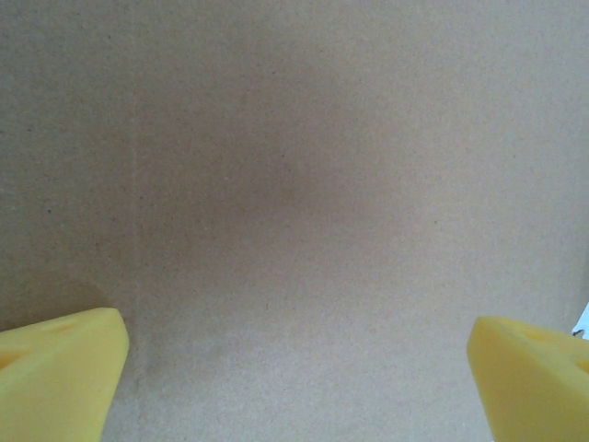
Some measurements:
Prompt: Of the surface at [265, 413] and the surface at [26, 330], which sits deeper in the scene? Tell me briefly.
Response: The surface at [265, 413] sits farther back.

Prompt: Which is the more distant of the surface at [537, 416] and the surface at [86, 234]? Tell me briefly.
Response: The surface at [86, 234] lies farther out.

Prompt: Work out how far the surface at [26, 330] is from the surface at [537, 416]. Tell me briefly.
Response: I'd say 10.7 cm.

